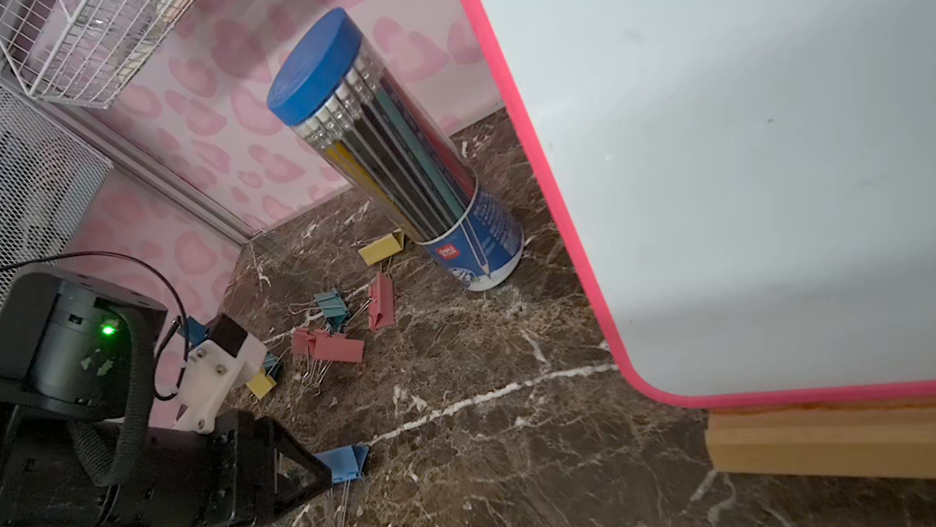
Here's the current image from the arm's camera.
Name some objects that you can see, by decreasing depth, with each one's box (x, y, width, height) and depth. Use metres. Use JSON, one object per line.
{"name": "red binder clip", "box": [368, 272, 27, 59], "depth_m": 0.459}
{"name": "red binder clip", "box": [311, 332, 53, 32], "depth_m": 0.441}
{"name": "pencil tub", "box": [268, 8, 255, 283], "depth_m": 0.264}

